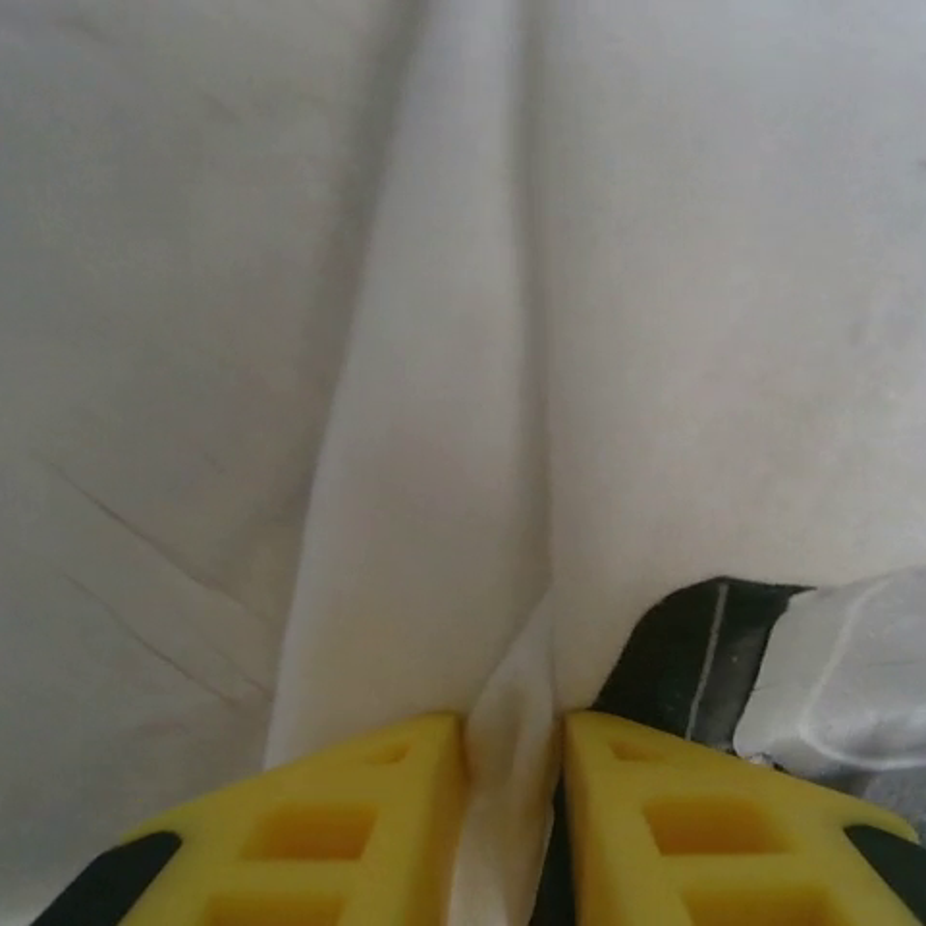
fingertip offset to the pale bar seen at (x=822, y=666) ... 3.8 centimeters to the right, 1.0 centimeters up and 0.4 centimeters forward.
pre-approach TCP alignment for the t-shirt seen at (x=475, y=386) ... 0.4 centimeters to the left and 4.4 centimeters up.
